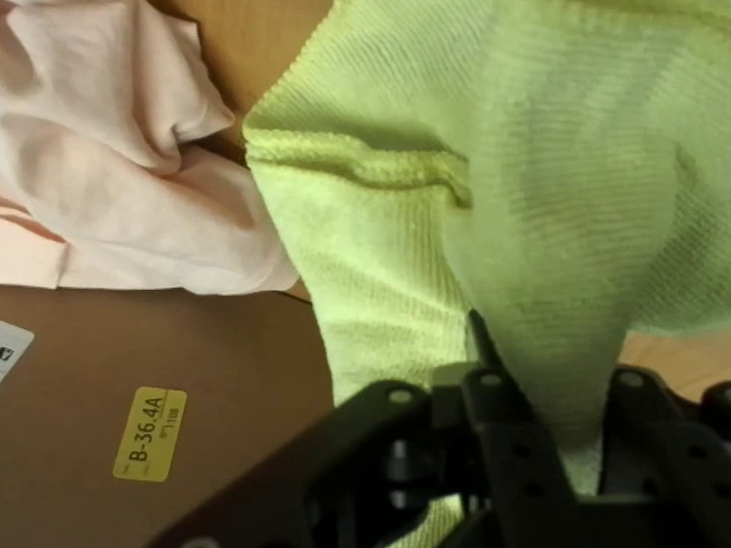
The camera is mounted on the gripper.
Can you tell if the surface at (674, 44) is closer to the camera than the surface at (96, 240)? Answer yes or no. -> Yes
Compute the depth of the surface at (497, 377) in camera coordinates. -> Approx. 128mm
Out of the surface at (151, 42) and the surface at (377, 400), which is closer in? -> The surface at (377, 400)
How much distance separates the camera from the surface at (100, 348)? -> Approx. 352mm
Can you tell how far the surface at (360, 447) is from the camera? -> Approx. 106mm
